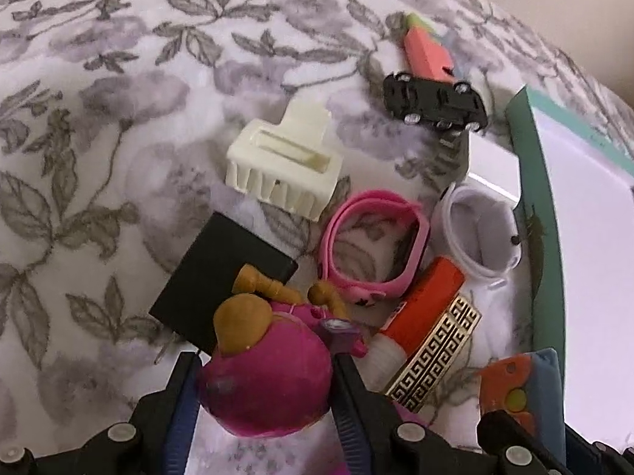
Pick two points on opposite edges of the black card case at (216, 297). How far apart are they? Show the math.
Physical size ≈ 5.1 cm
Edges: (187, 341), (258, 235)
Size in pixels = √((258 − 187)² + (341 − 235)²) = 128 px
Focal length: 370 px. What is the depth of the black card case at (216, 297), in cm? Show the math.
Distance = focal length × physical size ÷ size in pixels = 370 × 5.1 ÷ 128 = 14.7 cm
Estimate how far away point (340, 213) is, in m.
0.18
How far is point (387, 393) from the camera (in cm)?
15.4
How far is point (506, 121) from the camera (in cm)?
23.9
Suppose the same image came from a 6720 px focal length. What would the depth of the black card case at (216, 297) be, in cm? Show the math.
Distance = focal length × physical size ÷ size in pixels = 6720 × 5.1 ÷ 128 = 267.8 cm
